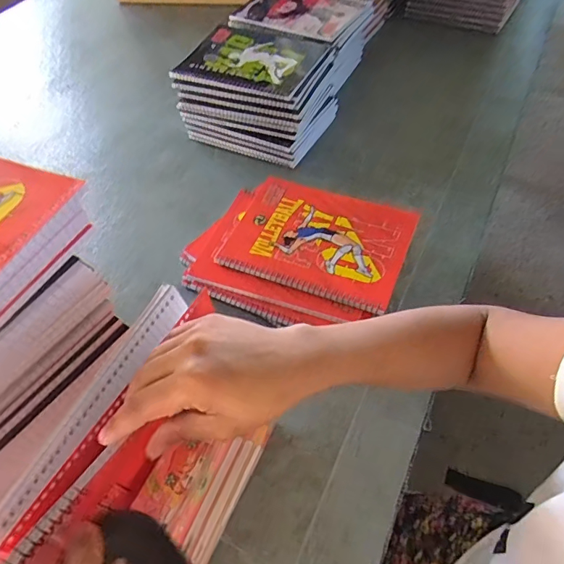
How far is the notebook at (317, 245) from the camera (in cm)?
51.0
